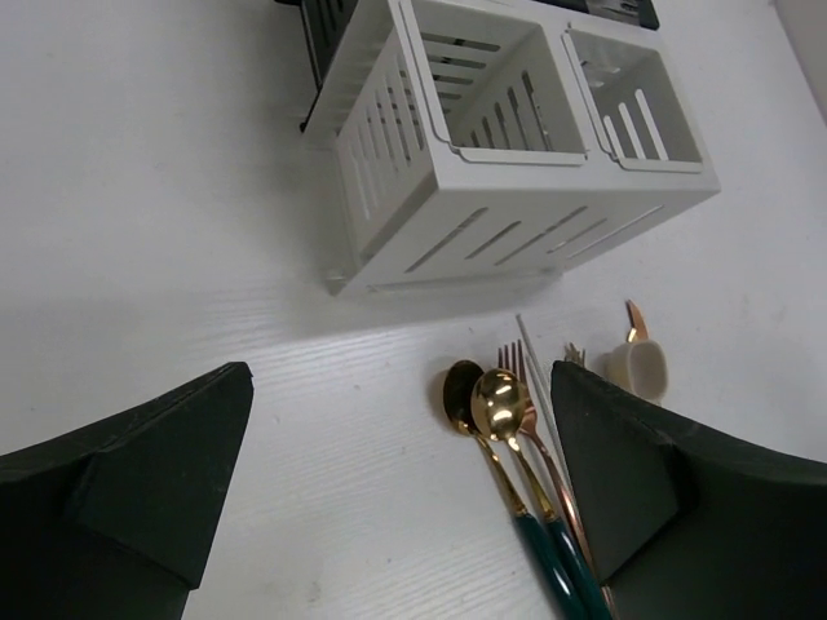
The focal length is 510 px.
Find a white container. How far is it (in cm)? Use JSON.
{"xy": [512, 136], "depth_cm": 27.4}
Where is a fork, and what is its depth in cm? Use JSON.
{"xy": [512, 362], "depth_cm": 34.4}
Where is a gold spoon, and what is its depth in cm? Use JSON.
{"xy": [500, 399], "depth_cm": 30.1}
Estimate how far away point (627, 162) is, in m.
0.24
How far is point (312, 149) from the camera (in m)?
0.32
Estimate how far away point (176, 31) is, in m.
0.30
